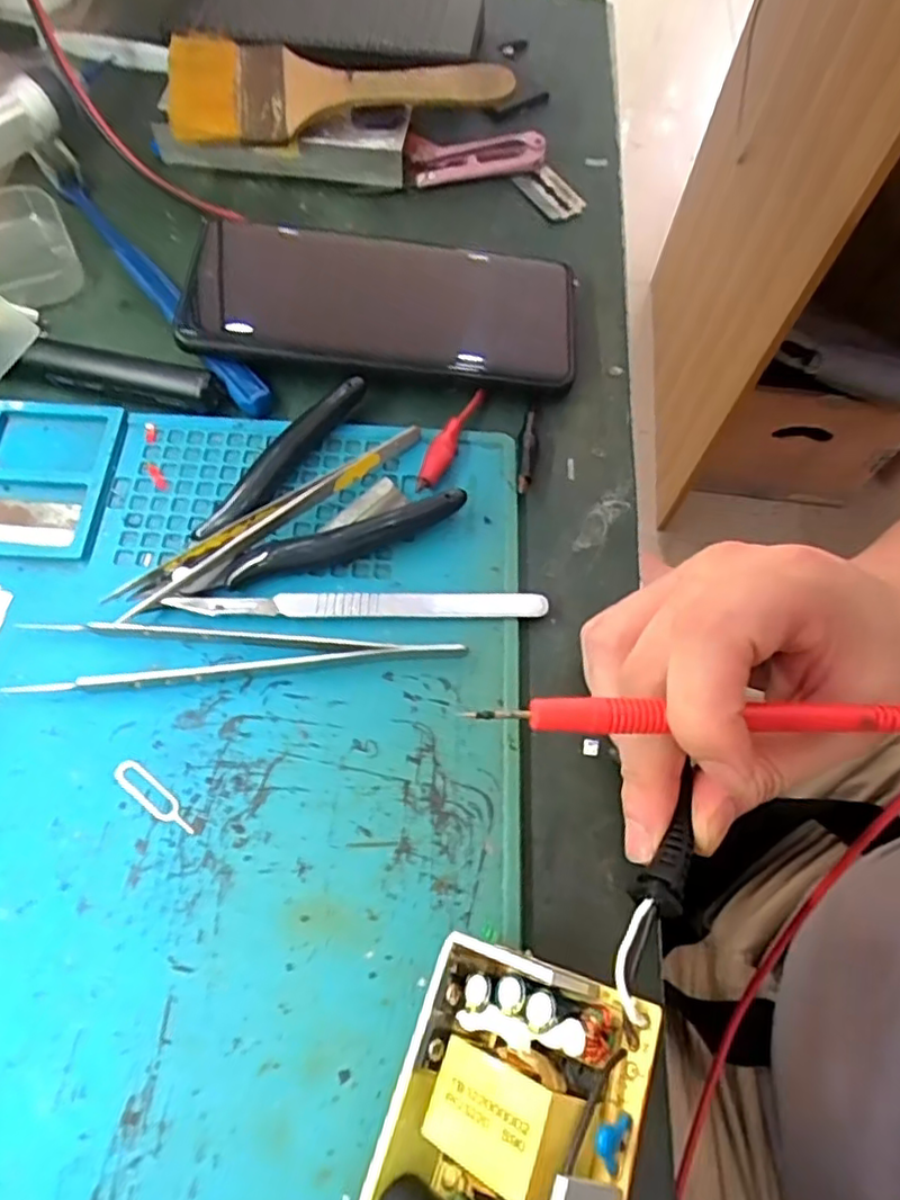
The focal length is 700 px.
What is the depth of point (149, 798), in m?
0.222
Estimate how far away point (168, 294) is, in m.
0.306
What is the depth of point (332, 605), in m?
0.251
